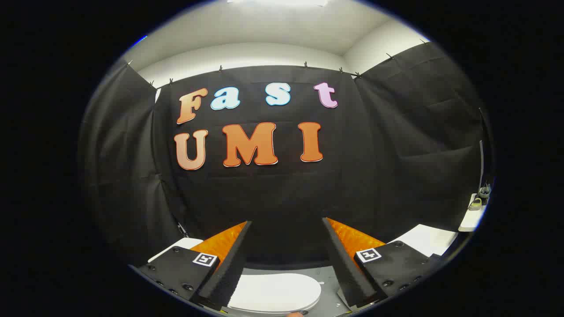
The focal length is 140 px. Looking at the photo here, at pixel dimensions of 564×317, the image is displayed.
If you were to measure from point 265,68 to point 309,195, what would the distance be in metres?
1.371

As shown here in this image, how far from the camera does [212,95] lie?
101.1 cm

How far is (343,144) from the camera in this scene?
1075 millimetres

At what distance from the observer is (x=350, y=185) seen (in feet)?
3.432

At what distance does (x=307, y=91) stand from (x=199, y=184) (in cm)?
124.7

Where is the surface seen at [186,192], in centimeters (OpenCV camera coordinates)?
(-82.4, 26.7, 96.3)

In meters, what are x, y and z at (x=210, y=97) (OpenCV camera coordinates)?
(-0.657, -0.669, 1.007)

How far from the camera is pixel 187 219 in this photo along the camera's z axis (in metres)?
0.984

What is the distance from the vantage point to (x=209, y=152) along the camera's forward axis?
37.93 inches

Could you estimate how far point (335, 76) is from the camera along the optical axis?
1.155 metres

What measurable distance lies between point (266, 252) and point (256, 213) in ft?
1.522

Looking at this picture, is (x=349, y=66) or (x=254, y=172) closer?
(x=254, y=172)

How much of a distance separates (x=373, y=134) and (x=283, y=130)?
2.563 feet

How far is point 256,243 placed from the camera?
3.296 ft

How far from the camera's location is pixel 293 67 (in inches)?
44.22

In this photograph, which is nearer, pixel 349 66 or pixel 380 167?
pixel 380 167
